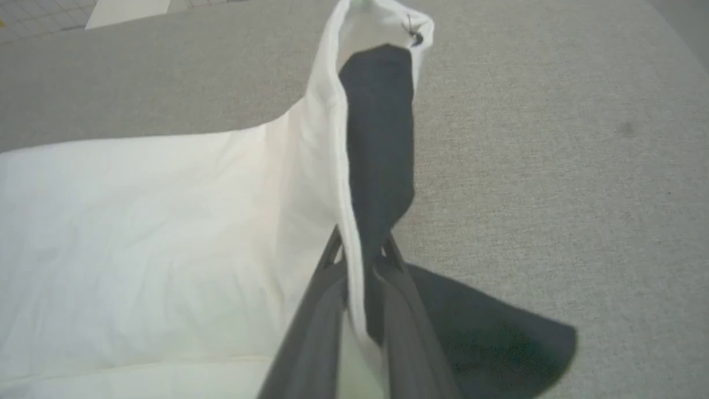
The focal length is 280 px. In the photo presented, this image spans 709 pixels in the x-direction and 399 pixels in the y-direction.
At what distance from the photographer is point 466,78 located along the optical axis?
245 millimetres

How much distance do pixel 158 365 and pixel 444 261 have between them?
0.190 m

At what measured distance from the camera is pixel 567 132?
221 millimetres

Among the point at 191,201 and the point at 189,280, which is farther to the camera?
the point at 191,201

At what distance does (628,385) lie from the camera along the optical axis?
157 mm

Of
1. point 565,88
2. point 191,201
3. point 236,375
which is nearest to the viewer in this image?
point 236,375

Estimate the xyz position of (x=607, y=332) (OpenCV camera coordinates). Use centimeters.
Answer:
(15.1, 8.0, 16.6)

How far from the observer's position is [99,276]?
0.604ft

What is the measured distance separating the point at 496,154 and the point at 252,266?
0.191 m

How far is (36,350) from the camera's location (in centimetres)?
17.0

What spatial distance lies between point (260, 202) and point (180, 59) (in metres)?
0.186

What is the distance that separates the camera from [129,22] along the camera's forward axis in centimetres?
30.6

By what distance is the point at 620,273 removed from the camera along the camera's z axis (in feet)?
0.582

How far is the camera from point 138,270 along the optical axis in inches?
7.22

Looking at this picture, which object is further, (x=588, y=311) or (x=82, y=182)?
(x=82, y=182)

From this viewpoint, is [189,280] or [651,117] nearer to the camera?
[189,280]

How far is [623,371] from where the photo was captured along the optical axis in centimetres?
15.9

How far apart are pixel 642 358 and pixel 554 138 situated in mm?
153

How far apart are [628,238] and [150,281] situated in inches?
12.44

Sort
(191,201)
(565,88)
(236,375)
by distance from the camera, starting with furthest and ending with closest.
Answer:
(565,88) → (191,201) → (236,375)

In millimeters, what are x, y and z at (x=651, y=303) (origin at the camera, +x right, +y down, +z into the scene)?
(184, 64, 170)

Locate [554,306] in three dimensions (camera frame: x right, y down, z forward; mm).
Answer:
(122, 66, 172)

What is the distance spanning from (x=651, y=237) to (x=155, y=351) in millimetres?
328
